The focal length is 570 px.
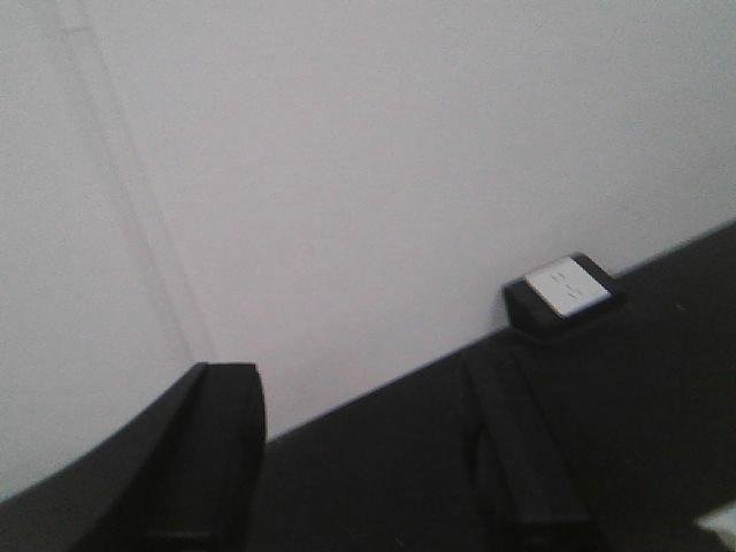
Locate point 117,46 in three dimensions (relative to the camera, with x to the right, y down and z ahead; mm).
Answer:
(-267, -228, 635)

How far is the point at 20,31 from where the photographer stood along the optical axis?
0.600 m

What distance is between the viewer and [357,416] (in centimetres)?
78.5

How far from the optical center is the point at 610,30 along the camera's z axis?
0.854 m

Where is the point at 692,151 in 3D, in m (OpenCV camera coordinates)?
(0.558, -0.166, 0.948)

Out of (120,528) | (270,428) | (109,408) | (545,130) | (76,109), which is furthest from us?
(545,130)

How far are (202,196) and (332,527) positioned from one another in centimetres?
40.5

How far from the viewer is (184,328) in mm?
709

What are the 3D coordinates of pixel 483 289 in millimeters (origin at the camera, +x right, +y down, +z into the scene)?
(191, 58, 853)

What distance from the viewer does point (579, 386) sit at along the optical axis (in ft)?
2.315

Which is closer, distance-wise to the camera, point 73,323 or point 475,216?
point 73,323

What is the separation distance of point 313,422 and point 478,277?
319 millimetres

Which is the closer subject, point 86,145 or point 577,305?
point 86,145

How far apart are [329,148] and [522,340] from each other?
16.18 inches

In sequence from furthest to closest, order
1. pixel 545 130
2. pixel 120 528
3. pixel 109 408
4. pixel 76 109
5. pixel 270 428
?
pixel 545 130 > pixel 270 428 > pixel 109 408 > pixel 76 109 > pixel 120 528

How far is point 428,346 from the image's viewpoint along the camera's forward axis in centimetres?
83.8

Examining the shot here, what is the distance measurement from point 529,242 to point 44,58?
680 millimetres

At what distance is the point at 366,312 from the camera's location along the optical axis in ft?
2.603

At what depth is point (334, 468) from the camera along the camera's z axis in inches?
27.18

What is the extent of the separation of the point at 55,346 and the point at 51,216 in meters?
0.152

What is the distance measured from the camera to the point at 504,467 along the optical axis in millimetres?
85

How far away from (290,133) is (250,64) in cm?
9.4

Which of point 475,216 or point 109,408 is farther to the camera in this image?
point 475,216
